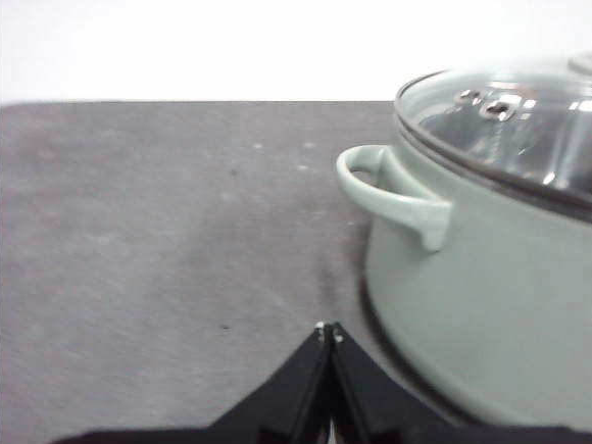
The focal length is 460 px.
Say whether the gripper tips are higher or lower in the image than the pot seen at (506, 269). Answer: lower
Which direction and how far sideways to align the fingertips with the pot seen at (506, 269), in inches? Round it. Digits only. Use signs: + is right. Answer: 3
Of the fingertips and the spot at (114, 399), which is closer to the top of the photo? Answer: the fingertips
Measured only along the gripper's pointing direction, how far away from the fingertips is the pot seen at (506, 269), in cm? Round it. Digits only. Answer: 6
